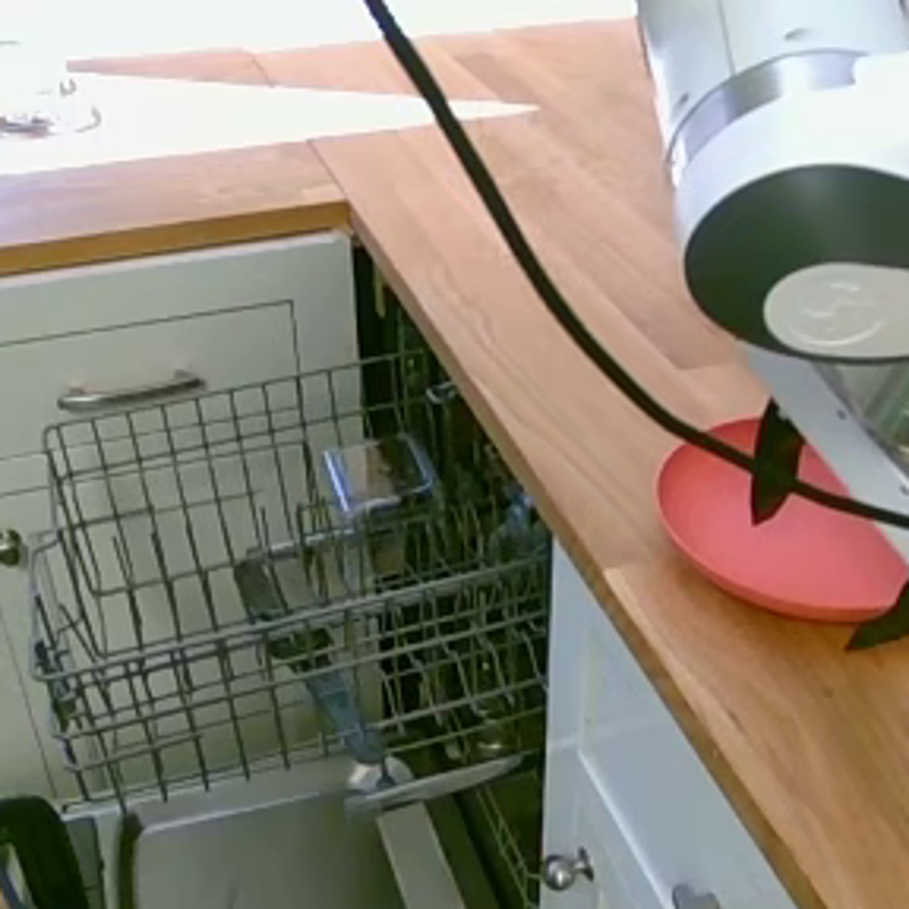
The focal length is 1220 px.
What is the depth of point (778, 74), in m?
0.395
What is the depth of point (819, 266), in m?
0.384
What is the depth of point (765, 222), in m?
0.381
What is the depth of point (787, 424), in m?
0.608
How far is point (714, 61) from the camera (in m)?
0.418
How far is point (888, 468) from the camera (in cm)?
53.8
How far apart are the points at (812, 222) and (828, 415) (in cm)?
20.4
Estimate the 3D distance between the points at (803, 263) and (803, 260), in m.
0.002
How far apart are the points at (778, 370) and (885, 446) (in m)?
0.072
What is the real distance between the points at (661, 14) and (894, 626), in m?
0.308
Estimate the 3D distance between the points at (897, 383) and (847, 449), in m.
0.088
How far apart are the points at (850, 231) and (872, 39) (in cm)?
7.8
